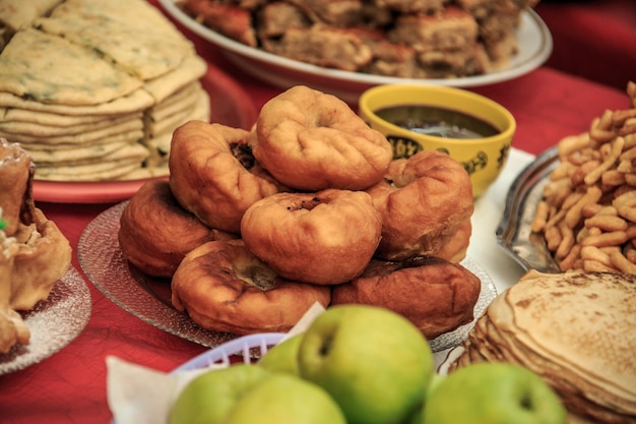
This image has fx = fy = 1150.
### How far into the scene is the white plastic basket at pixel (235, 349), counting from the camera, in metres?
about 0.588 m

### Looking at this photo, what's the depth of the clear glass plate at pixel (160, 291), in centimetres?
about 71.2 cm

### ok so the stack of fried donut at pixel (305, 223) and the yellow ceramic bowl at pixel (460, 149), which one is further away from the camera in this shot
the yellow ceramic bowl

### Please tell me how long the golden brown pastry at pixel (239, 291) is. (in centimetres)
about 8.9 cm

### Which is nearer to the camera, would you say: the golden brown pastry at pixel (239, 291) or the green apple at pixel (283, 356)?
the green apple

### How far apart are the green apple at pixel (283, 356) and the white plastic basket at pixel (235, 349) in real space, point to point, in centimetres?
about 5.7 cm

